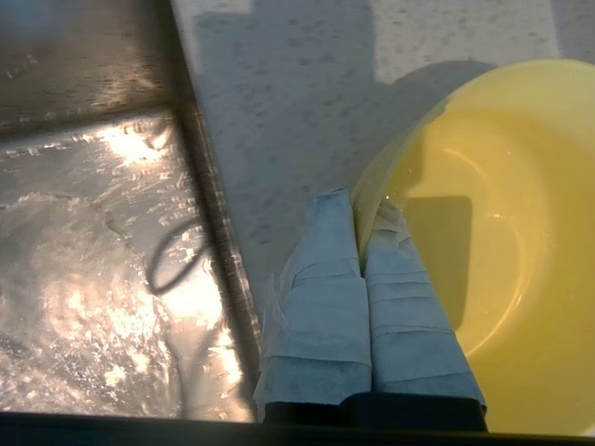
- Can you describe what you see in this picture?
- My two wrapped gripper fingers are pinching the rim of a yellow bowl on a speckled counter, beside a shiny metal sink.
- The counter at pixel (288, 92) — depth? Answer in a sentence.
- It's about 16.0 cm away.
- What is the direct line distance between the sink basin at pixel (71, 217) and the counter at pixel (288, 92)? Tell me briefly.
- Looks like 28.2 cm.
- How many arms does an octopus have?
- Eight arms
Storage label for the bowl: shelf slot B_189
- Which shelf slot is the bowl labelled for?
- The bowl is labelled for shelf slot B_189.
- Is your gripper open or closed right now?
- Nearly closed, on the bowl's rim
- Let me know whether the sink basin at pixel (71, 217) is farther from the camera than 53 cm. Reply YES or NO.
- NO
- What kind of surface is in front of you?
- A pale speckled countertop
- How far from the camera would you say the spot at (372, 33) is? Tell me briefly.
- 16.4 cm, roughly.
